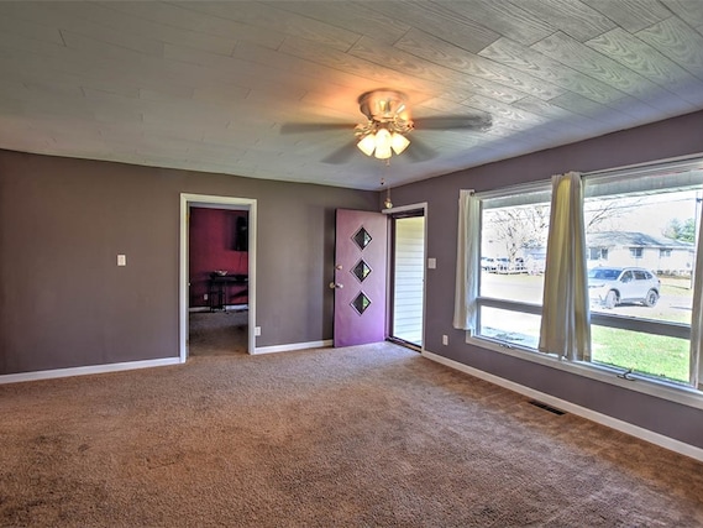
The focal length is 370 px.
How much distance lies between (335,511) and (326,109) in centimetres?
239

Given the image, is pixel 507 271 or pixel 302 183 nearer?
pixel 507 271

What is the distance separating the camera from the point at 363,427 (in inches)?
113

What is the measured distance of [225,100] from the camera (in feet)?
7.68

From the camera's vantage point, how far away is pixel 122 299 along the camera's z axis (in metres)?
4.06

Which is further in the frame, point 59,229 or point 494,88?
point 59,229

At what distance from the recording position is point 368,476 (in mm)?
2248

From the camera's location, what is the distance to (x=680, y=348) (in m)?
2.74

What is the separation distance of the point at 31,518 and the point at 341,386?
8.08 ft

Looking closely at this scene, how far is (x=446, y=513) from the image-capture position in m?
1.96

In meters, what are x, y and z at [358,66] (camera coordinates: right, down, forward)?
(0.03, -1.02, 1.93)

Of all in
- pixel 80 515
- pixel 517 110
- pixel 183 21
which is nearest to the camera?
pixel 183 21

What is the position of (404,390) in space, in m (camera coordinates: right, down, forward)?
(0.51, 1.24, 3.69)

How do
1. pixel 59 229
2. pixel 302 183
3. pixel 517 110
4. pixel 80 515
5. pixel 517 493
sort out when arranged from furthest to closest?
pixel 302 183 > pixel 59 229 > pixel 517 110 > pixel 517 493 > pixel 80 515

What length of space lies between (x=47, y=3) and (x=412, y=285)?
5233 millimetres

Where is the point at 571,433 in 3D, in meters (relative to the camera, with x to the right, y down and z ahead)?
(1.66, 1.28, 2.90)

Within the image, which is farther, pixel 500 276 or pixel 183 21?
pixel 500 276

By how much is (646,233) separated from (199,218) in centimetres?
787

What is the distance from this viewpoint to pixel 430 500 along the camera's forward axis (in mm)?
2063

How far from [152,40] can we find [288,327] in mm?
3891

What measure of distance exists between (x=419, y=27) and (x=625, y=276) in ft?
8.53

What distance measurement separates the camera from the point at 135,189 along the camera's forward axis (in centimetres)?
409

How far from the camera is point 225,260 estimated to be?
8.66 m
